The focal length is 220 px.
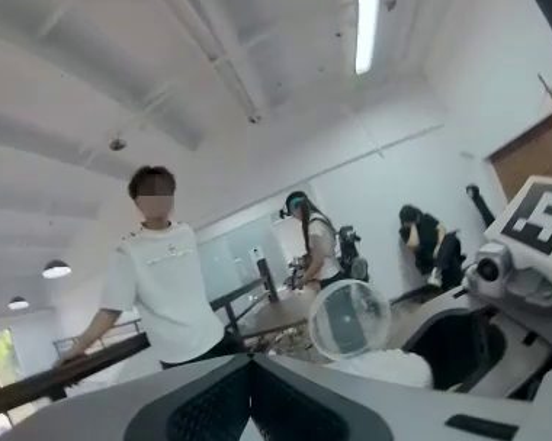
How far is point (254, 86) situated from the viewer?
109.14 inches

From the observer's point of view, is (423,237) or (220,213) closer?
(423,237)

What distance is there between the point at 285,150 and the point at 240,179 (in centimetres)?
83.1

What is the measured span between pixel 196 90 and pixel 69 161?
7.183 feet

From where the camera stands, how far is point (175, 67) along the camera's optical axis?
2.216 metres

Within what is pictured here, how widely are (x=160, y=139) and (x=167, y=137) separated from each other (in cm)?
30.2

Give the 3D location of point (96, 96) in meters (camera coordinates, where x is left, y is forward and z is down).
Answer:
(2.078, 1.971, -1.575)

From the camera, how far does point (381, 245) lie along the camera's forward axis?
9.881 ft

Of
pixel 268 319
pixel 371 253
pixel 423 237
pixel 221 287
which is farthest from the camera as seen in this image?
pixel 221 287

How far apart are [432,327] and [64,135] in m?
3.805

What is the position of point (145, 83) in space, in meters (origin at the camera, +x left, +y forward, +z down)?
(1.528, 2.219, -1.742)

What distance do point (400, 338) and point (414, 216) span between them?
2.871 m

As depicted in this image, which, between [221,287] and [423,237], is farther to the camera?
[221,287]

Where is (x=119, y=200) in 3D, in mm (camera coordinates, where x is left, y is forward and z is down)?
(3076, 3730, -458)

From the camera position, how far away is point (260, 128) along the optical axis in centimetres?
346.3

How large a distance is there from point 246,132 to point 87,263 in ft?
14.022

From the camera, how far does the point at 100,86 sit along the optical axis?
181.3 cm

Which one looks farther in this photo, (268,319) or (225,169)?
(225,169)

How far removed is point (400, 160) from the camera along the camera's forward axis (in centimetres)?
309.2

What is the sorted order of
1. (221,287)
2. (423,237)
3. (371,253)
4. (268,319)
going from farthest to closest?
(221,287) → (371,253) → (423,237) → (268,319)

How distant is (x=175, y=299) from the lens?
836mm

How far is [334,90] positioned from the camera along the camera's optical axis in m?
3.328

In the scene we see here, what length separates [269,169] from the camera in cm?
337.5
